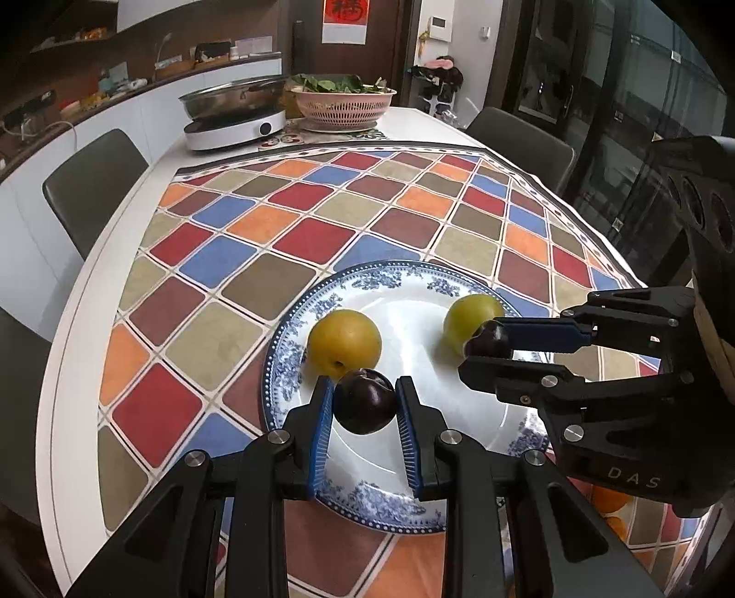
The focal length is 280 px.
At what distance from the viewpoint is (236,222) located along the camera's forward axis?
0.309 metres

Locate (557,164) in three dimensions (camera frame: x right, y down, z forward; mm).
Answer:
(477, -365, 504)

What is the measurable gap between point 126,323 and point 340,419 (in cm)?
24.8

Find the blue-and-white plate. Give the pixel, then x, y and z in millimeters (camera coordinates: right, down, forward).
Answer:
[430,512], at (39, 117, 132)

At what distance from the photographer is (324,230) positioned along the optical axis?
0.998ft

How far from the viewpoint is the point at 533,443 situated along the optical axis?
0.157 metres

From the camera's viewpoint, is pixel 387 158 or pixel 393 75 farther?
pixel 393 75

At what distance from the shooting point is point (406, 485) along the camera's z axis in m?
0.147

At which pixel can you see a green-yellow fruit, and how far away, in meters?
[471, 318], 0.185 meters

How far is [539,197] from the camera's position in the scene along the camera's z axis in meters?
0.449

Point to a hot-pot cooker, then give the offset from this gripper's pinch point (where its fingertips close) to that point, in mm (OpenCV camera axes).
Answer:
(234, 117), offset (-274, -445, 314)

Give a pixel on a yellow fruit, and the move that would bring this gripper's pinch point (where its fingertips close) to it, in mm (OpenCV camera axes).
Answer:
(344,343), offset (-11, -17, 33)

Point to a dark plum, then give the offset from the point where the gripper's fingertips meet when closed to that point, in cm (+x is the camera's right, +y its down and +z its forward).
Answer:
(365,400), offset (0.1, -0.1, -2.6)

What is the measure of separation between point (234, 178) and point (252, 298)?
0.283 metres

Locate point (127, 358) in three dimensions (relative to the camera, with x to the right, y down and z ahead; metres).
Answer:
(-0.213, 0.041, 0.185)

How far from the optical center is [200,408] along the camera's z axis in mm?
171

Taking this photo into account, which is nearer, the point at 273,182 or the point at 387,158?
the point at 273,182

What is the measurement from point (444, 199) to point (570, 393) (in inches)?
14.04

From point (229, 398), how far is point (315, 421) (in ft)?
0.403

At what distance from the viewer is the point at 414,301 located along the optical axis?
23.9 centimetres

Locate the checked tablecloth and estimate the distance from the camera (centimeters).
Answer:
(294, 229), 30.3 centimeters

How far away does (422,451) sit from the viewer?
0.247 feet

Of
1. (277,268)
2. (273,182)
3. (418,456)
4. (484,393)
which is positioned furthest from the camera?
(273,182)
